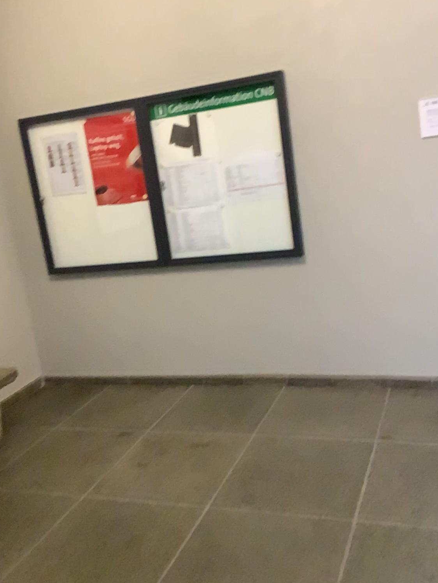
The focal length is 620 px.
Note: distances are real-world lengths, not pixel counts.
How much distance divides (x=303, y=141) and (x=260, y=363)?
1.49 m

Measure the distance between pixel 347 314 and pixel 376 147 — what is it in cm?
103

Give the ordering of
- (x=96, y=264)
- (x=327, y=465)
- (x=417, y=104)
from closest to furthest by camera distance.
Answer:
(x=327, y=465) < (x=417, y=104) < (x=96, y=264)

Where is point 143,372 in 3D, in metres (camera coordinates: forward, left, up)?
(4.52, 0.55, -0.59)

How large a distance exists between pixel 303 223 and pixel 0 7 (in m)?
2.58

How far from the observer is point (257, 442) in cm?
341

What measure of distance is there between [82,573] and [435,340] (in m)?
2.35

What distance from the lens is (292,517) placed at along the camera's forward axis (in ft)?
8.85

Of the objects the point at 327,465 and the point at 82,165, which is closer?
the point at 327,465

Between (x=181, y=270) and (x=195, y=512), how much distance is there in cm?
178

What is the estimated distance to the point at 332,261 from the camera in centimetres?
383

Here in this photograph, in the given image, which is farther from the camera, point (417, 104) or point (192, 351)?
point (192, 351)

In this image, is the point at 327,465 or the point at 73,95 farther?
the point at 73,95

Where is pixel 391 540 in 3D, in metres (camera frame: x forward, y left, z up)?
(2.46, -0.68, -0.98)

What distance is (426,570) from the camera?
89.8 inches

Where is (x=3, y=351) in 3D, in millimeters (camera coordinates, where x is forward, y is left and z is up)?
(4552, 1571, -438)

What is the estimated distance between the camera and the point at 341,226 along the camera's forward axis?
3.75 m

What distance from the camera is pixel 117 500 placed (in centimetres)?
306

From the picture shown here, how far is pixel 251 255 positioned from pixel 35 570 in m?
2.19

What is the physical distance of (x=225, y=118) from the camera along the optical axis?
12.6 ft

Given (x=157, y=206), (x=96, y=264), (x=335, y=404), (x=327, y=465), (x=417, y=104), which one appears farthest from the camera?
(x=96, y=264)

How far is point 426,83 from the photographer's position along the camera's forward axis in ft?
11.1

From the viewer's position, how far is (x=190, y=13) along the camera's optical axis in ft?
12.3
